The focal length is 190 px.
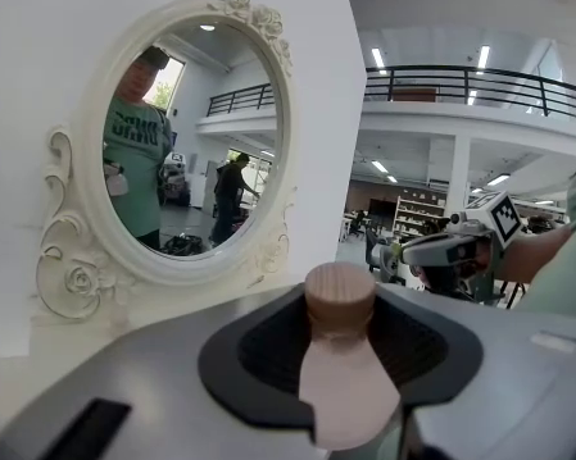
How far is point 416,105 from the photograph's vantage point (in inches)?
82.84

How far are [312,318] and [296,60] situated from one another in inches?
26.67

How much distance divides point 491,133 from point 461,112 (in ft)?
1.840

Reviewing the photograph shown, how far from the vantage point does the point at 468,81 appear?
166.9 centimetres

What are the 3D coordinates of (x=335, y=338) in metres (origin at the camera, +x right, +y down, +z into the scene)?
(0.026, 0.067, 0.112)

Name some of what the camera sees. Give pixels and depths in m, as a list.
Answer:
- round wooden cap (339, 296): 0.095 m

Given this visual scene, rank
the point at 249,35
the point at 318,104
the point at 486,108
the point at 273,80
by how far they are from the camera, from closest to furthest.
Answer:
the point at 249,35 → the point at 273,80 → the point at 318,104 → the point at 486,108

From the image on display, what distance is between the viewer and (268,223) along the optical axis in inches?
24.41

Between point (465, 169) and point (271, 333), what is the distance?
3.000 metres

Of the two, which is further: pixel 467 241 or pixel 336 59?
pixel 336 59

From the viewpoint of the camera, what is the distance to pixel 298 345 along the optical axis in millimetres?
108

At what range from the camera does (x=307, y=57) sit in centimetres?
49.7

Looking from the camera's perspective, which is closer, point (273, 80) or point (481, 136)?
point (273, 80)

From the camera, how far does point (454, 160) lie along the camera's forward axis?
6.190 feet

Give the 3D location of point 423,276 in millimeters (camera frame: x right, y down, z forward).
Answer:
(200, 79, 251)

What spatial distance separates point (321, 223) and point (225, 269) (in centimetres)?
55.5

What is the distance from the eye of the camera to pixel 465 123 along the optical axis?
1.733 metres

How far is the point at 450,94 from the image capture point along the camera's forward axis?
195.7 centimetres
